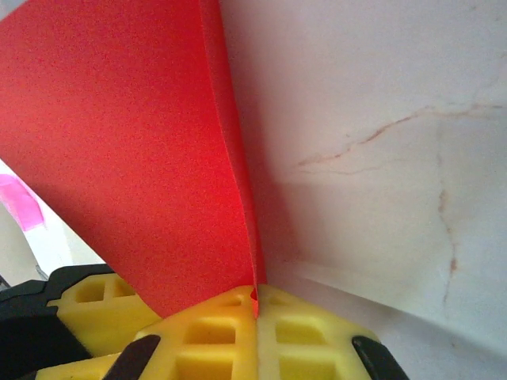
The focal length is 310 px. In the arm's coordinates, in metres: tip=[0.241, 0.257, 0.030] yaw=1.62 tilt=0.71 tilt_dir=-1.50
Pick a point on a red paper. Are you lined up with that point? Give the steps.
Red paper: pixel (120, 130)
Where the gripper would land if lowered straight down: (292, 268)
Error right in the picture ~ -0.059 m
Error up in the picture ~ 0.042 m
Picture right, in the arm's axes = (cos(yaw), sin(yaw)) = (cos(1.62), sin(1.62)) = (-0.049, 0.999)
Picture up, in the arm's axes = (-sin(yaw), cos(yaw)) = (-0.999, -0.049)
Move = error right * picture right + error up * picture up = -0.059 * (-0.049, 0.999) + 0.042 * (-0.999, -0.049) = (-0.039, -0.061) m
Goal = tip + move = (0.241, 0.257) + (-0.039, -0.061) = (0.202, 0.196) m
Length of the move = sqrt((-0.039)**2 + (-0.061)**2) = 0.072 m
Lined up (within 0.02 m)? 0.072 >= 0.02, so no
